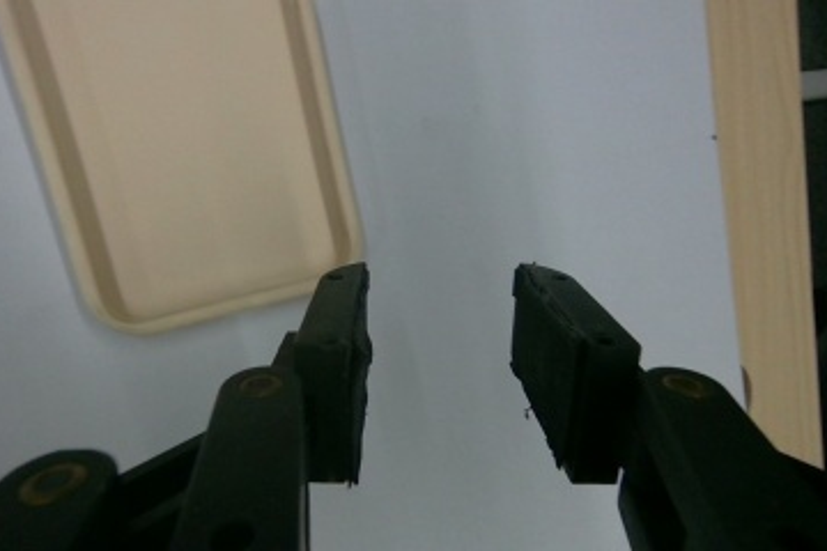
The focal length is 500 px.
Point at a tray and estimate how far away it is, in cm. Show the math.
Pixel: (175, 92)
Edge pixels: (42, 172), (334, 111)
Size in pixels = √((334 − 42)² + (172 − 111)²) = 298 px
Actual size ≈ 8.5 cm
Depth = focal length × actual size / size in pixels = 500 × 8.5 / 298 = 14.3 cm
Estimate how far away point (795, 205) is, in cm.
28.2
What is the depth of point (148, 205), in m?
0.146
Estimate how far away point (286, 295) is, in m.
0.163
